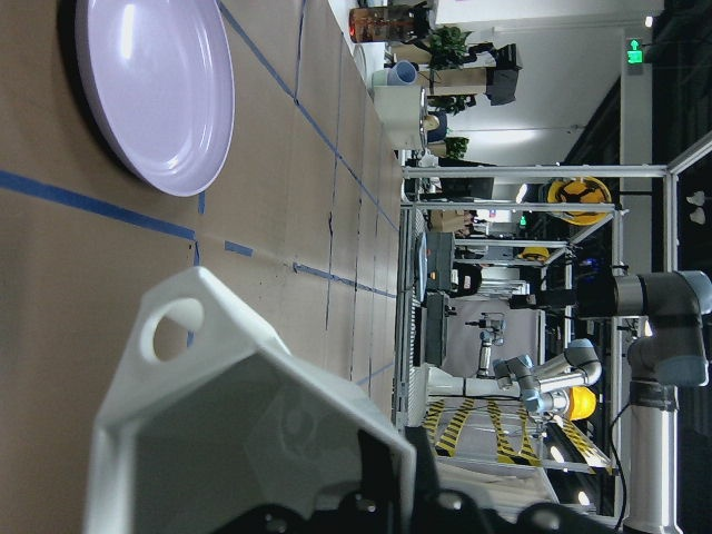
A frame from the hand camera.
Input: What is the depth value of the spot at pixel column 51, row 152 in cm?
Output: 31.9
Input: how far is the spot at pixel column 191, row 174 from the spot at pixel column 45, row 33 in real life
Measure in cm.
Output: 16.1
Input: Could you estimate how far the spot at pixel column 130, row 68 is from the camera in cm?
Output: 38.1
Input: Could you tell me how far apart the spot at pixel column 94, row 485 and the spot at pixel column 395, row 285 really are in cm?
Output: 165.1
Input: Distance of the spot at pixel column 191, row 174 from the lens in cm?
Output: 45.2
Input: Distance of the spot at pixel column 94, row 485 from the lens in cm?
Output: 16.1
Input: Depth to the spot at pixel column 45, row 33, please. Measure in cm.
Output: 30.9
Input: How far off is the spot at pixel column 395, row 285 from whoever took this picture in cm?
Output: 179.9
